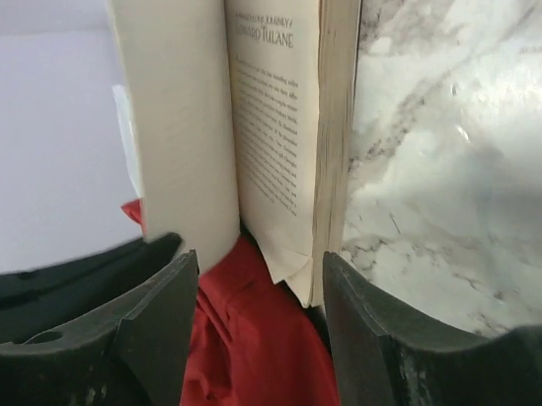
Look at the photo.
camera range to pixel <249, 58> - 23.7 centimetres.
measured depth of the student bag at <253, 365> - 25.3 centimetres.
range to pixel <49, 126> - 78.1 centimetres.
